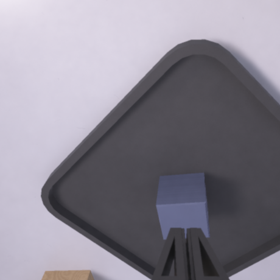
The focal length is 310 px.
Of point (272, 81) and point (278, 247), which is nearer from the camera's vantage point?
point (272, 81)

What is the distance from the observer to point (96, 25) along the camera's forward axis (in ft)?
0.81

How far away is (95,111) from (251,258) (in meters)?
0.24

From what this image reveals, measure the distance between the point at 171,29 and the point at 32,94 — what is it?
0.14 m

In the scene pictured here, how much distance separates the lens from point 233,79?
252 mm

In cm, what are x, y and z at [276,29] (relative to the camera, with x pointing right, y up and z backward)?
(10.4, 8.4, -23.0)

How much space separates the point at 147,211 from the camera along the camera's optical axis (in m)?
0.34

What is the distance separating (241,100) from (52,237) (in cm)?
27.9

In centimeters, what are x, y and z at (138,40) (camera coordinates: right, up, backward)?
(-0.1, 8.0, -24.9)

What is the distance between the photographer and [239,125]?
0.27 m

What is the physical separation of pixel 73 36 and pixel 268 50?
0.514 ft

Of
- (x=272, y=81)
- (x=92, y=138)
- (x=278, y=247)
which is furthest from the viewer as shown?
(x=278, y=247)

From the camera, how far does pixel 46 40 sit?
0.26m

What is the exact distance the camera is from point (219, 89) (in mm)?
257

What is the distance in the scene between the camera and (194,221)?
279mm

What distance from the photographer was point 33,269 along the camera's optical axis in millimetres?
427
